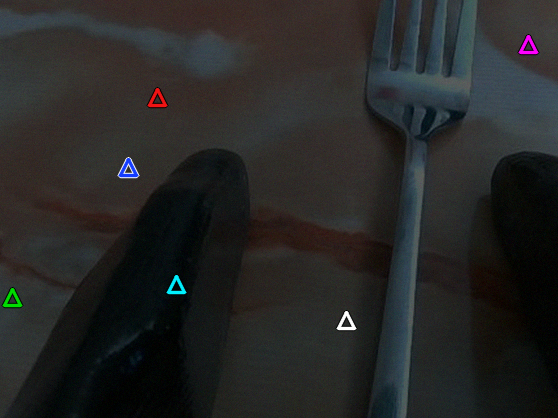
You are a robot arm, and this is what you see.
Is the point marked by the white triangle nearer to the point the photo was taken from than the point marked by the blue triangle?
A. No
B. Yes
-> B
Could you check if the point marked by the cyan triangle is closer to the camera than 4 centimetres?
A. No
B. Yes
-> A
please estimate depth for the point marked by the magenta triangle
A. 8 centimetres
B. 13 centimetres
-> B
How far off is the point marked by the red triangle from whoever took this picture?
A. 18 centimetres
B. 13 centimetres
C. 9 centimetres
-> B
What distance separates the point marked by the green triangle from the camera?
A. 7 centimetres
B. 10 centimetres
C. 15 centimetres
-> B
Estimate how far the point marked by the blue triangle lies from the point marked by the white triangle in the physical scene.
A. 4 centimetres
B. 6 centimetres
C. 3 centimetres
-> B
